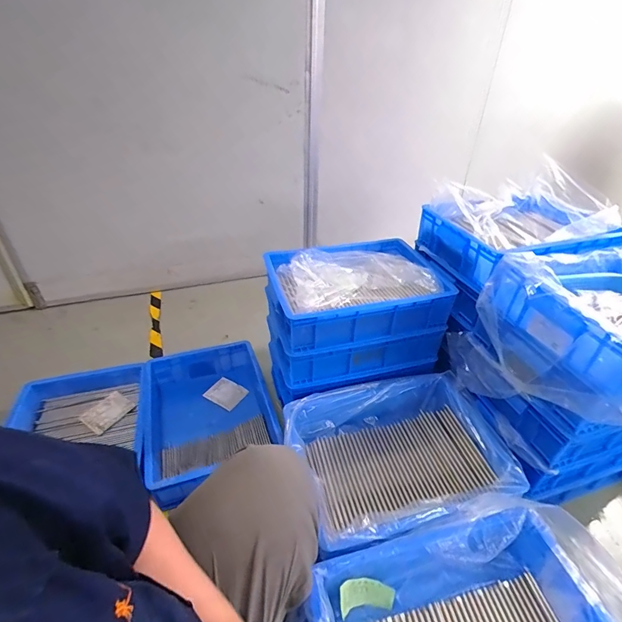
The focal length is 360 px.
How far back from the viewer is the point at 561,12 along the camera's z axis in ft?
4.968

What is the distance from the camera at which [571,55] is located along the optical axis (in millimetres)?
1663

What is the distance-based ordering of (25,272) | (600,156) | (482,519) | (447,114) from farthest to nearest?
(600,156)
(447,114)
(25,272)
(482,519)

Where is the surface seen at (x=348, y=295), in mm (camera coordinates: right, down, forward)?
(87, -36, 834)

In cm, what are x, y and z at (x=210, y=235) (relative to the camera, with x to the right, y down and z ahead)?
(-40.9, -30.7, 147.9)

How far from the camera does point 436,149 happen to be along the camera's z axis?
6.250ft

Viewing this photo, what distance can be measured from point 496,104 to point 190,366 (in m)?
1.831

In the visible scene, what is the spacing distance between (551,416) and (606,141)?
6.699 feet

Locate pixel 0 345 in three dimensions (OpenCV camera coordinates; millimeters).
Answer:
(-1245, 137, 1454)

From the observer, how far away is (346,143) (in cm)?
180.2

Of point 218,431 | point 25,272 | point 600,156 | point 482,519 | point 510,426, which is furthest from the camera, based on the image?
point 600,156

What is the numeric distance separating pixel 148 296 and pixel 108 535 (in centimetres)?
145.0

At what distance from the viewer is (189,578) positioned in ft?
1.118

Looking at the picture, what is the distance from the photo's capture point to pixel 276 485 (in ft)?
1.557

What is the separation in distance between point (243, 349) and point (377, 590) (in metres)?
0.713

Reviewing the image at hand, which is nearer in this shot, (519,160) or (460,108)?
(460,108)

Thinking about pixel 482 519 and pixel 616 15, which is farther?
pixel 616 15

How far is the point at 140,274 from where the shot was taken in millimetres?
1401

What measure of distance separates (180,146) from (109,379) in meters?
0.702

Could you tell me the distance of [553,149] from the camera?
2005 millimetres

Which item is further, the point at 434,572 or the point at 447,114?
the point at 447,114

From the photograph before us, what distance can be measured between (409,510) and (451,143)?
182.2cm

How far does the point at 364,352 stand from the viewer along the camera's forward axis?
87.8 cm
